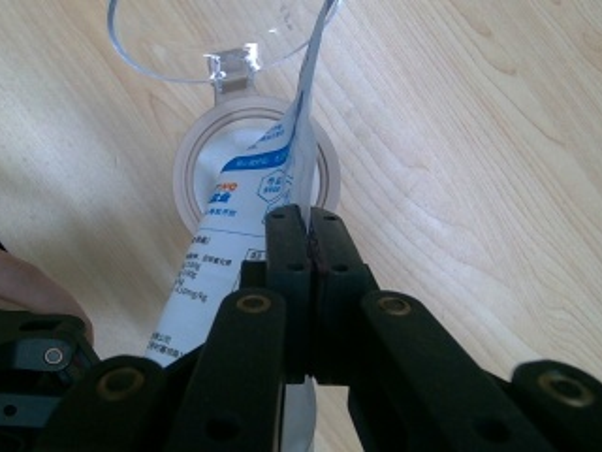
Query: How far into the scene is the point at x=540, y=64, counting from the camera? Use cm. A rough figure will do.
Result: 31 centimeters
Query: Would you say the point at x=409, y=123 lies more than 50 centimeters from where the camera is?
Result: nope
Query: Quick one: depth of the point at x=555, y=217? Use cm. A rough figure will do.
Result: 32 centimeters
